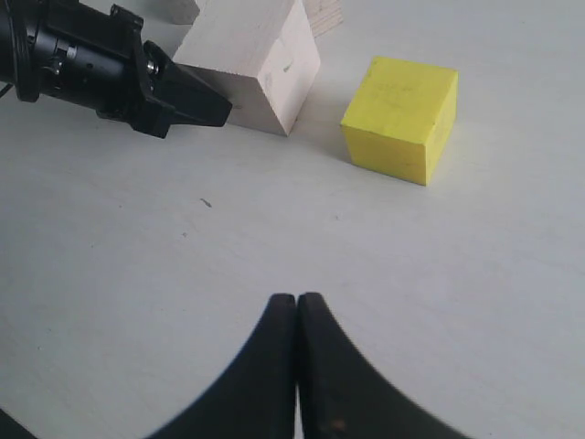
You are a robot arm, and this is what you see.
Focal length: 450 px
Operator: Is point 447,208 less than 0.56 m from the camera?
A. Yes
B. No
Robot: A.
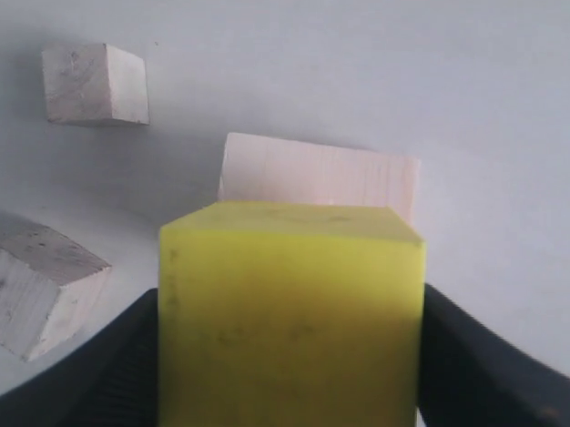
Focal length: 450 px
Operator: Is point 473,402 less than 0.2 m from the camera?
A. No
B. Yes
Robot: B.
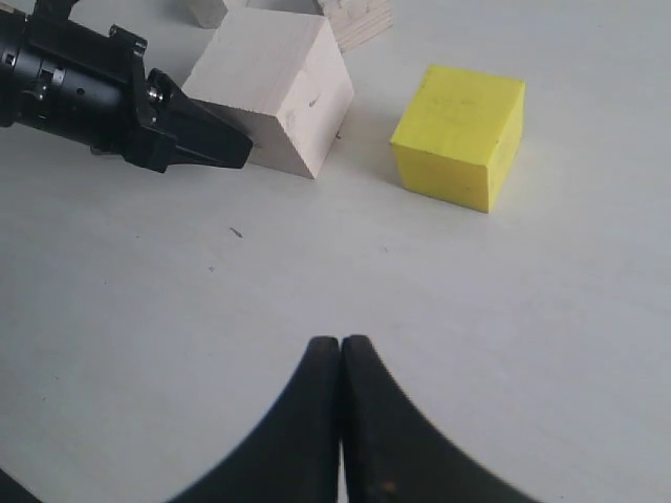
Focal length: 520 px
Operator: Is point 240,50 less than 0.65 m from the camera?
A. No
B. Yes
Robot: B.
